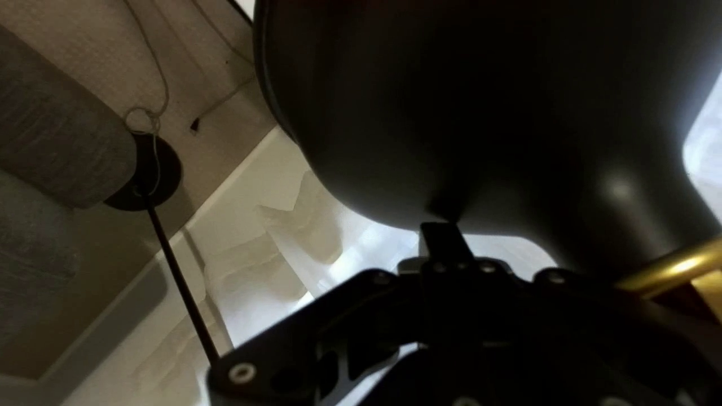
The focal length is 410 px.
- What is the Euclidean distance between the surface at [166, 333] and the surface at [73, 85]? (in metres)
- 0.868 m.
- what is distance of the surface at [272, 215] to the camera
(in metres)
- 1.079 m.
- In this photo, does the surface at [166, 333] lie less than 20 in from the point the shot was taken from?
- Nope.
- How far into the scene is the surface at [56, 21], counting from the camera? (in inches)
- 44.1 in.
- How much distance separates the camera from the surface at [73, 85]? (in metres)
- 0.912 m.
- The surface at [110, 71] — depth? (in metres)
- 1.242 m.
